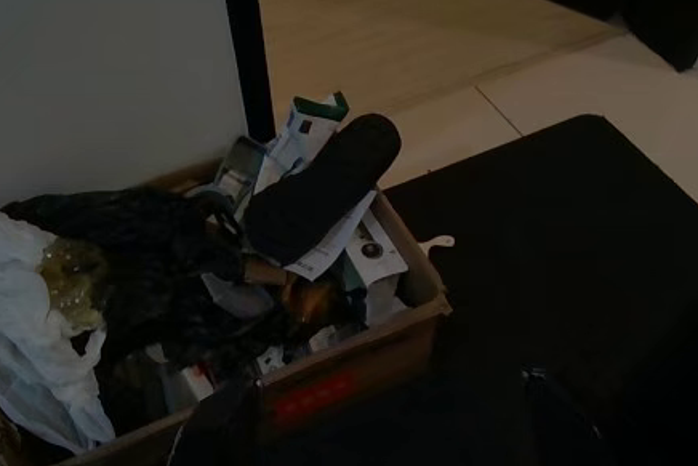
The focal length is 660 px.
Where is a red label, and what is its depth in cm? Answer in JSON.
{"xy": [303, 401], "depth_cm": 67.0}
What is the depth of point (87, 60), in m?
0.588
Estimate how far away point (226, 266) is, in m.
0.654
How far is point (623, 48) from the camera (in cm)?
120.8
